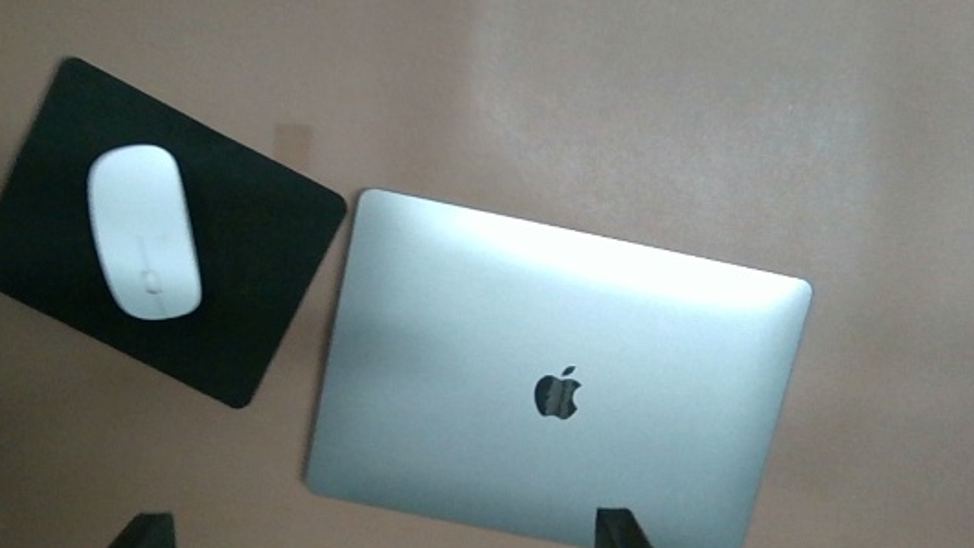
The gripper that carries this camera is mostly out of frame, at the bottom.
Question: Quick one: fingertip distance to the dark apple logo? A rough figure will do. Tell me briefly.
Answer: Around 32 cm, I'd say.

